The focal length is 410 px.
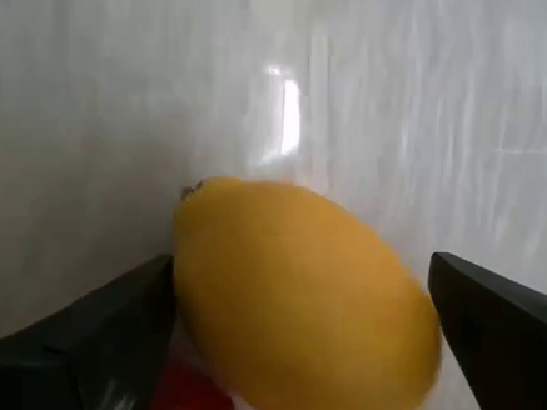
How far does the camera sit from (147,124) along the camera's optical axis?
121 mm

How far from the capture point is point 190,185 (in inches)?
4.91

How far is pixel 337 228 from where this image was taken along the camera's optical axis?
89 millimetres

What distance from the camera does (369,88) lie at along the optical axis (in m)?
0.135

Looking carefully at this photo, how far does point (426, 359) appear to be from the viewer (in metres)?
0.087

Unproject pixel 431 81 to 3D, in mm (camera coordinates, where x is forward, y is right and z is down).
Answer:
(140, 54, -42)

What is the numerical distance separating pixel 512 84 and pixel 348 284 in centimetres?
11.2

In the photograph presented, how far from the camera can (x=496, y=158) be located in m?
0.147

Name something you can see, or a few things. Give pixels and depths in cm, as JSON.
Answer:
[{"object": "yellow-orange fruit", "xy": [301, 308], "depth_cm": 8.1}]

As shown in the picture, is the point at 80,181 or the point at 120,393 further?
the point at 80,181

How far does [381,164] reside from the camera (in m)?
0.138

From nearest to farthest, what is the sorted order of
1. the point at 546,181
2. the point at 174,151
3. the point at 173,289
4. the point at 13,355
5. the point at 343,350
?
the point at 13,355 < the point at 343,350 < the point at 173,289 < the point at 174,151 < the point at 546,181

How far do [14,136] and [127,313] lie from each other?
2.81 inches

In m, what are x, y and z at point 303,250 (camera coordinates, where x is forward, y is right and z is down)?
(0.084, 0.006, 0.009)

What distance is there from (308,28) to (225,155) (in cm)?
4.9

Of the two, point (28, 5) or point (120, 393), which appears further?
point (28, 5)

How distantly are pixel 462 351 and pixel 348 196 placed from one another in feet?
0.194

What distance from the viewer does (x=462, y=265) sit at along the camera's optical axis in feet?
0.316
